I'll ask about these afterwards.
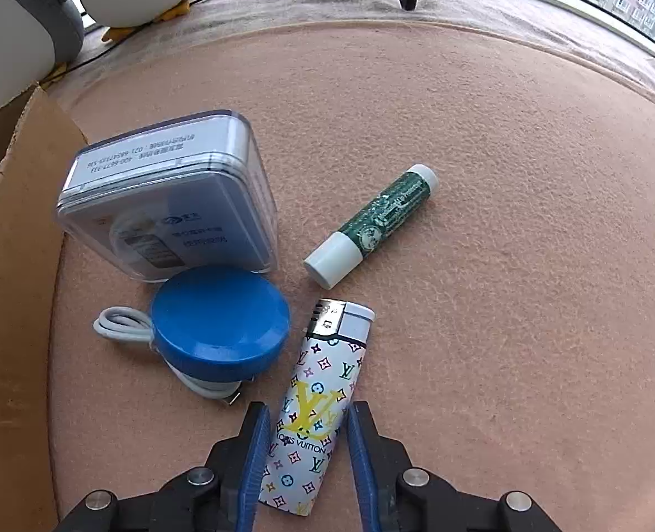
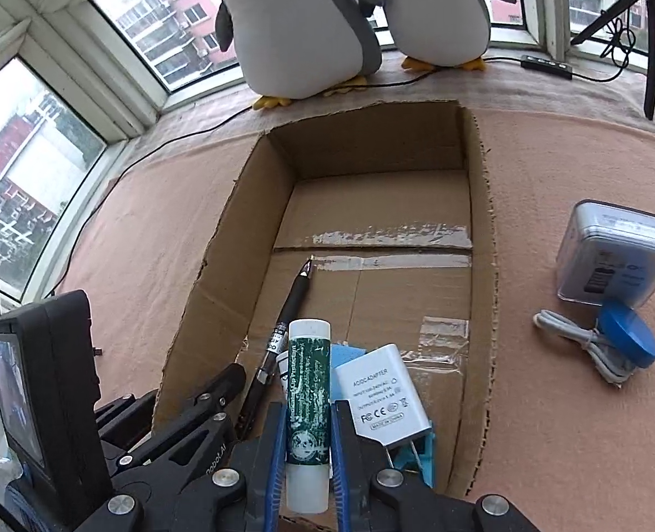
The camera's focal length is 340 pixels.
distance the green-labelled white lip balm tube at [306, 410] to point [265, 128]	377 mm.
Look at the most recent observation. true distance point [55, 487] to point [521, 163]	358 mm.
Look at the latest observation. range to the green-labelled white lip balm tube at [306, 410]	107 mm.
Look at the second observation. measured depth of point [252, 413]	198 mm.
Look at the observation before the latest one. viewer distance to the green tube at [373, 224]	135 mm.
